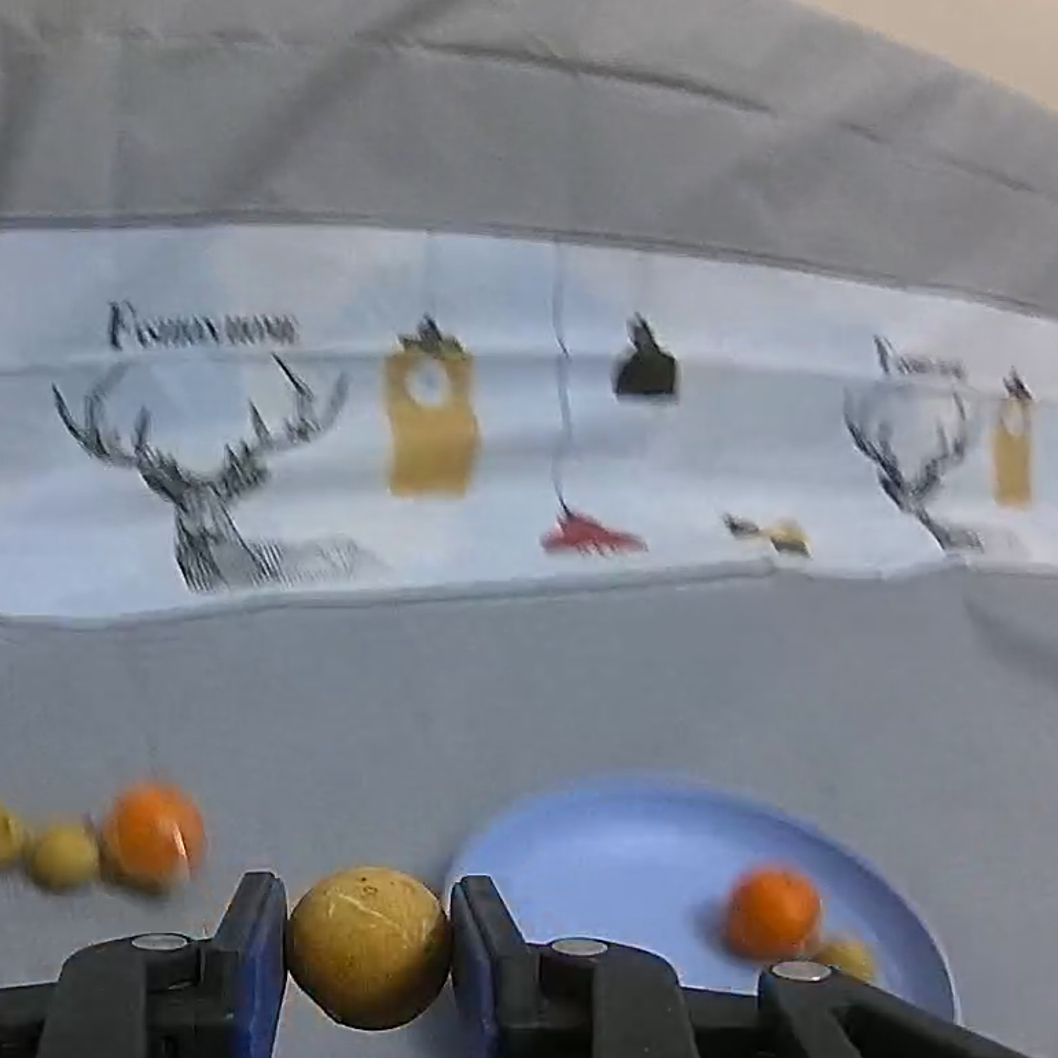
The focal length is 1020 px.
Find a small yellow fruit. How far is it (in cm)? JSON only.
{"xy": [367, 933], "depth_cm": 13.3}
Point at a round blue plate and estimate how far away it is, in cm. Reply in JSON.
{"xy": [634, 859], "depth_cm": 41.0}
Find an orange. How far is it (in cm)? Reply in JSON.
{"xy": [771, 921], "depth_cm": 35.8}
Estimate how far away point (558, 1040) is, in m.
0.098
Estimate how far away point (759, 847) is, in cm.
41.2
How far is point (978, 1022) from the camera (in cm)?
33.8
